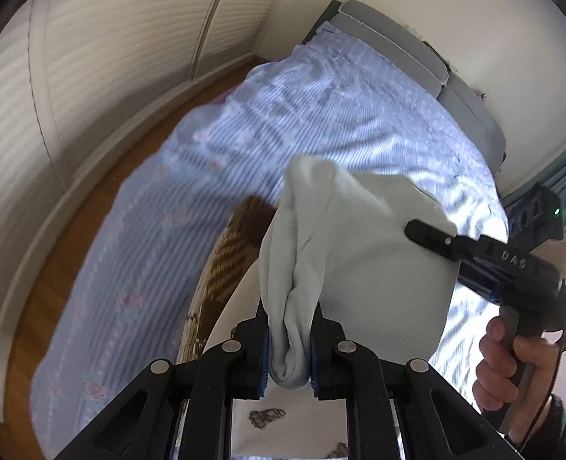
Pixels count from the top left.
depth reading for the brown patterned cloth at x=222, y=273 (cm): 17
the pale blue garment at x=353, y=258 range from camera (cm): 15
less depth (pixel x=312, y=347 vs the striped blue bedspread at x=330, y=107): pixel x=312, y=347
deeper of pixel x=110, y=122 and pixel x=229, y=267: pixel x=110, y=122
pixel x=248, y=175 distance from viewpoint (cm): 27
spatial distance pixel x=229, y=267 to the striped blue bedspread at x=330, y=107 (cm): 42
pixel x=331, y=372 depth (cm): 7
